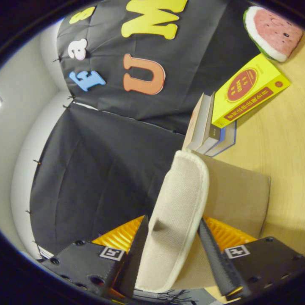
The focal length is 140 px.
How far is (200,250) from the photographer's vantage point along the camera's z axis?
9.8 centimetres

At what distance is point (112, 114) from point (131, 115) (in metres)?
0.25

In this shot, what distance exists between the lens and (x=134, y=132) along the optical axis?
1.21m

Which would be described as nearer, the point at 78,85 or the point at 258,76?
the point at 258,76

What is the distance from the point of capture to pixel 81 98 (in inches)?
52.79

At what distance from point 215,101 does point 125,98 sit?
821 mm

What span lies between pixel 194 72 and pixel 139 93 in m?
0.46

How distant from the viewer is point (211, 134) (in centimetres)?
37.9

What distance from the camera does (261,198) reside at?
0.450 ft

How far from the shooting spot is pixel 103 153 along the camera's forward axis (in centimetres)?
120.1

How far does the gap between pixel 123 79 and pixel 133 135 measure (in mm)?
569

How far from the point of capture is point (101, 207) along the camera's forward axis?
1.03m

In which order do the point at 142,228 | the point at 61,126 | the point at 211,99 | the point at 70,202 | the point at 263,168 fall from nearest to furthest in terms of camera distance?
the point at 142,228 < the point at 263,168 < the point at 211,99 < the point at 70,202 < the point at 61,126

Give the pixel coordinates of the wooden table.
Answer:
(295, 140)

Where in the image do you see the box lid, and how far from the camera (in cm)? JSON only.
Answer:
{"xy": [176, 212], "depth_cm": 11.3}

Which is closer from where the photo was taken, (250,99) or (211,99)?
(250,99)

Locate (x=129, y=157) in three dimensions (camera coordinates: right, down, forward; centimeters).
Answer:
(-19.5, 5.1, 115.6)

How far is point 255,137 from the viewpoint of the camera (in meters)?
0.24

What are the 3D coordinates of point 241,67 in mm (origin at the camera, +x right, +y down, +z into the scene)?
(380, -463, 399)
